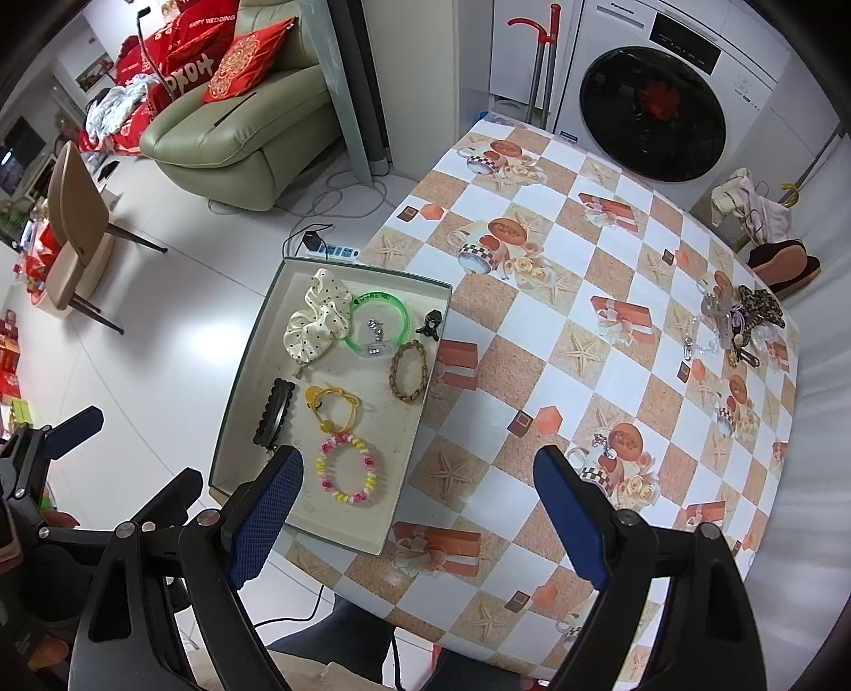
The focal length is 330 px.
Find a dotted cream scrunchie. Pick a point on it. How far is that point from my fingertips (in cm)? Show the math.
Where the fingertips would meet: pixel (419, 453), depth ≈ 12.9 cm
Dotted cream scrunchie: pixel (314, 327), depth ≈ 32.2 cm
Forward = object depth − fingertip depth = 32.2 − 12.9 = 19.3 cm
Right of the fingertips ≈ -10.6 cm
Down from the fingertips ≈ -7.3 cm
Distance = √(forward² + right² + down²) = √(19.3² + (-10.6)² + (-7.3)²) = 23.2 cm
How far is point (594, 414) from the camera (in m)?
0.33
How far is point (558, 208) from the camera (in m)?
0.40
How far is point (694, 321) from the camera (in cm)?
34.2
